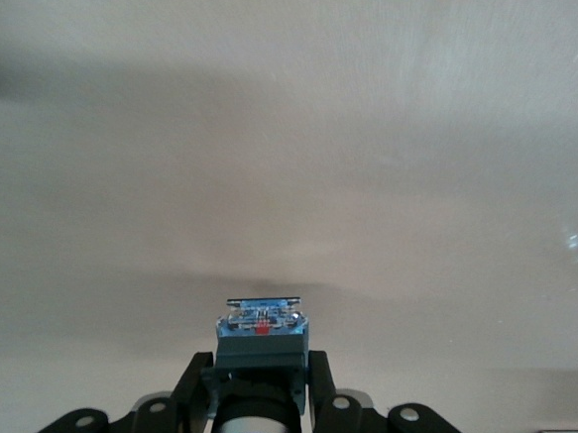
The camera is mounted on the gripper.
- Report the depth value at pixel x=55, y=140. Use centimetres.
- 15.8 centimetres from the camera.
- Say the depth of the red button at x=263, y=327. Use centimetres.
- About 15.1 centimetres.
- Estimate depth: pixel x=479, y=61. Use centimetres.
- The depth is 15.9 centimetres.
- Which is nearer to the camera, would you say: pixel x=156, y=346 or pixel x=437, y=418?
- The closer one is pixel x=437, y=418.
